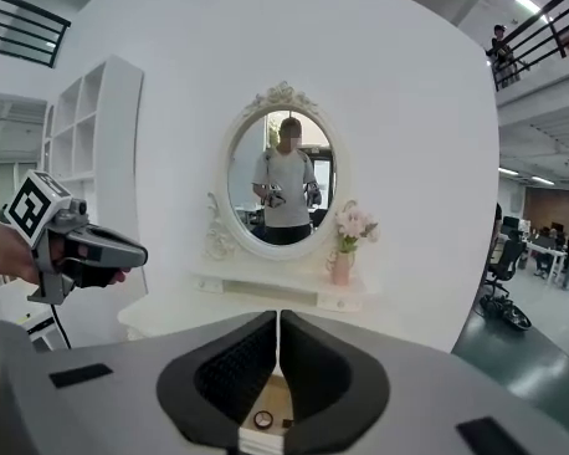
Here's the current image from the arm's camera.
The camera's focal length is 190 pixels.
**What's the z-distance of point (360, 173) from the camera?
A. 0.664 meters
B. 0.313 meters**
A

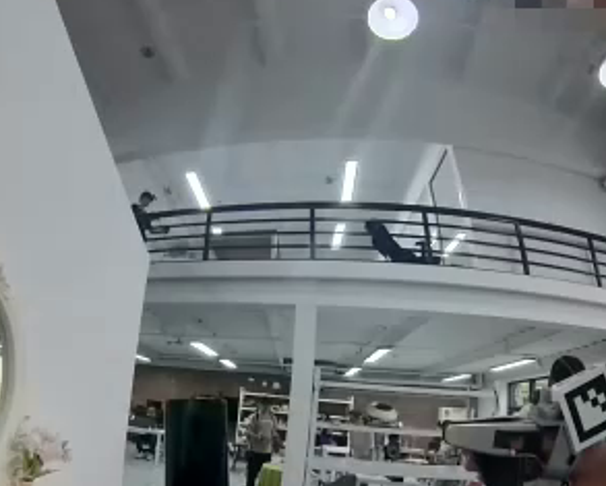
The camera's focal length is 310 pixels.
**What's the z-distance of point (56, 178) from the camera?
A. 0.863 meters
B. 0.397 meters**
A

